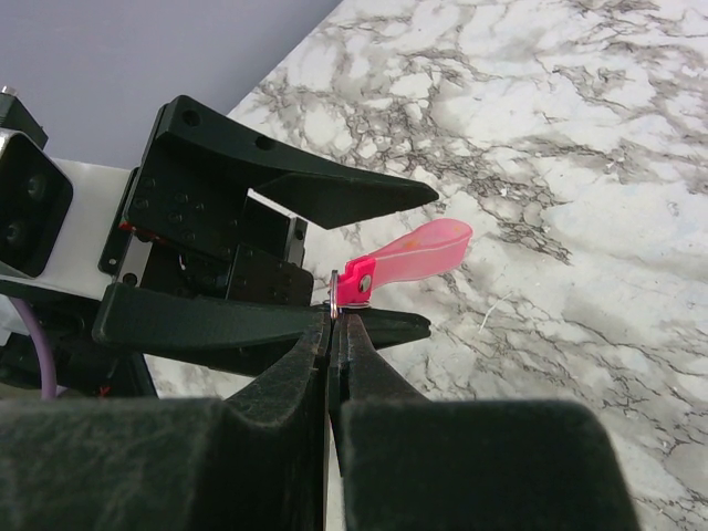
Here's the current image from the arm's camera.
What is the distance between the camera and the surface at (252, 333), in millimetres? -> Roughly 165 mm from the viewpoint.
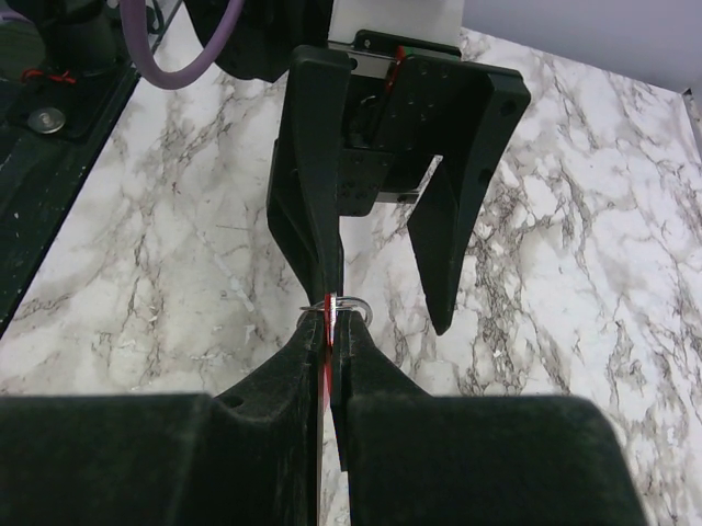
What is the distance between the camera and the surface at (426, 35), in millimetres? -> Roughly 183 mm from the viewpoint.
